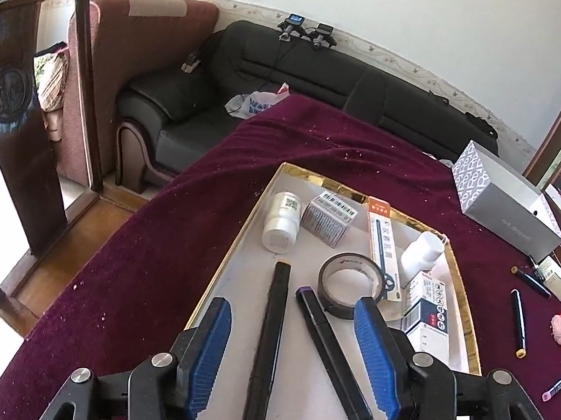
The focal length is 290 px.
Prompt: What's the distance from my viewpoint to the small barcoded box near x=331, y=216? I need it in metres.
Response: About 0.277 m.

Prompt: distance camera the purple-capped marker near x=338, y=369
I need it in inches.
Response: About 7.3 in.

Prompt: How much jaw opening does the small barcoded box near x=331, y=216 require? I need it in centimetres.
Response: About 4.5 cm.

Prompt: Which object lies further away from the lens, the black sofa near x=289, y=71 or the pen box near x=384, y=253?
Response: The black sofa.

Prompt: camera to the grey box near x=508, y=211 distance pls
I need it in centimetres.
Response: About 45.2 cm.

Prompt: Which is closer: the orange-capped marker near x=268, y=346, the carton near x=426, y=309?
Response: The orange-capped marker.

